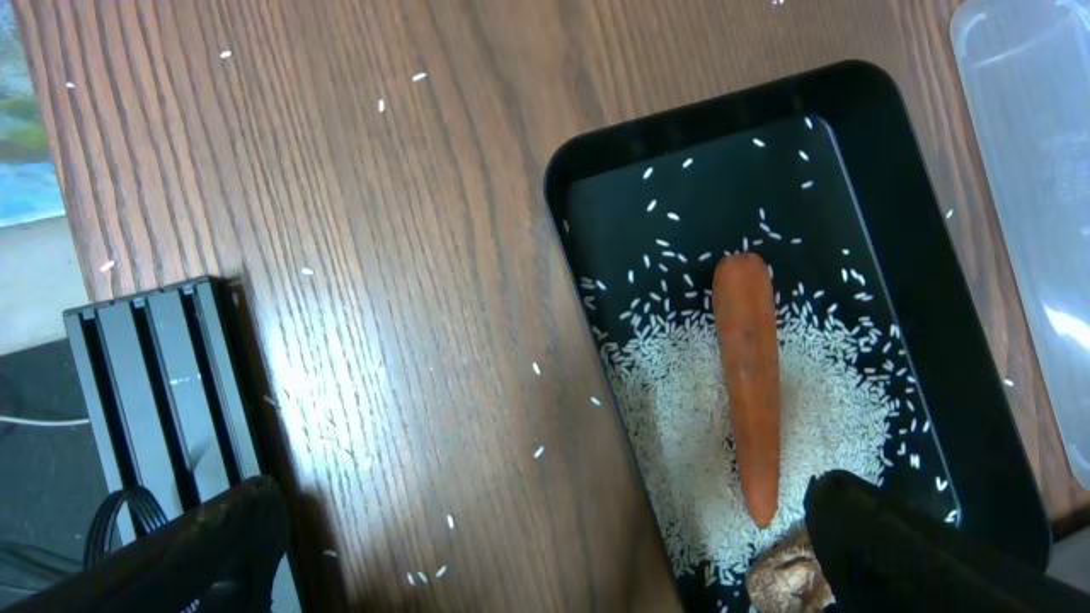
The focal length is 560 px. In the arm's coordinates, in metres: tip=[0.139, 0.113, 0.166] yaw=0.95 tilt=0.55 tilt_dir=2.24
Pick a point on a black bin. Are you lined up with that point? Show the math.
Black bin: at (588, 171)
Going straight down, the gripper lands at: (485, 401)
Gap right in the picture ~ 0.048 m
Gap up in the picture ~ 0.113 m
Picture right, in the arm's axes = (cos(yaw), sin(yaw)) = (cos(0.95), sin(0.95)) = (0.582, 0.813)
Picture up, in the arm's axes = (-sin(yaw), cos(yaw)) = (-0.813, 0.582)
Move = gap right * picture right + gap up * picture up = 0.048 * (0.582, 0.813) + 0.113 * (-0.813, 0.582) = (-0.064, 0.105) m
Target = tip + move = (0.139, 0.113) + (-0.064, 0.105) = (0.075, 0.218) m
Length of the move = sqrt((-0.064)**2 + 0.105**2) = 0.123 m
Lined up (within 0.02 m)? 0.123 >= 0.02, so no
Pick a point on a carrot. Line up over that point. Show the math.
Carrot: at (750, 392)
Going straight down, the gripper lands at: (485, 401)
Gap right in the picture ~ 0.122 m
Gap up in the picture ~ 0.006 m
Picture right, in the arm's axes = (cos(yaw), sin(yaw)) = (cos(0.95), sin(0.95)) = (0.582, 0.813)
Picture up, in the arm's axes = (-sin(yaw), cos(yaw)) = (-0.813, 0.582)
Move = gap right * picture right + gap up * picture up = 0.122 * (0.582, 0.813) + 0.006 * (-0.813, 0.582) = (0.066, 0.103) m
Target = tip + move = (0.139, 0.113) + (0.066, 0.103) = (0.205, 0.216) m
Length of the move = sqrt(0.066**2 + 0.103**2) = 0.122 m
Lined up before the move (within 0.02 m)? 0.122 >= 0.02, so no
